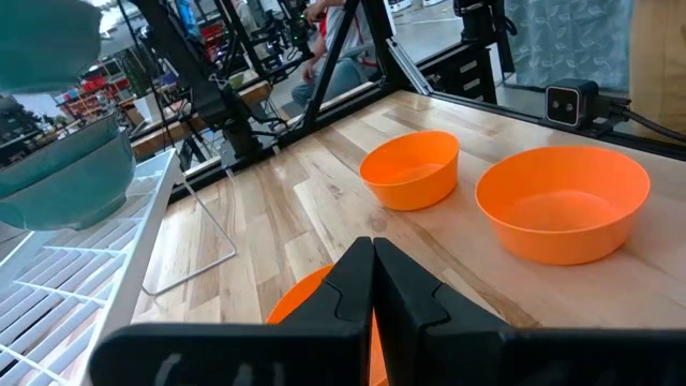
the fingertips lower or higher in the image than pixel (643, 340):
Higher.
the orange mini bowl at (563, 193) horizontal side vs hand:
Right.
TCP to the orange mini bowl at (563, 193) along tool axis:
212 millimetres.
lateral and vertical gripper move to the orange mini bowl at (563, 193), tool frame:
195 millimetres to the right and 54 millimetres down.
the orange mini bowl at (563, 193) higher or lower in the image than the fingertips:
Higher.
